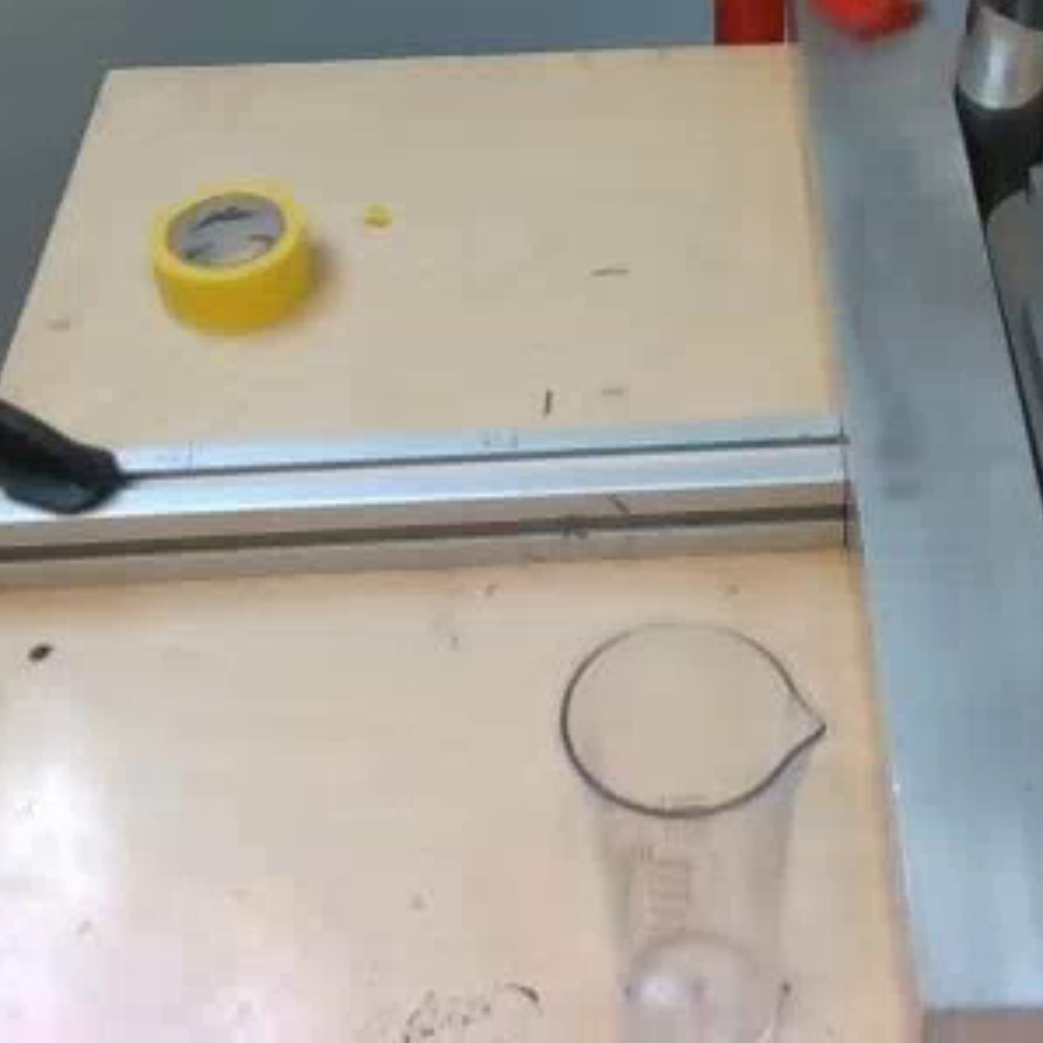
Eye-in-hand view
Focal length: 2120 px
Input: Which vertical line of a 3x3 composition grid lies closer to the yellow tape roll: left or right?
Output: left
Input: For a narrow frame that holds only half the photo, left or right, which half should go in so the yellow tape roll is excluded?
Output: right
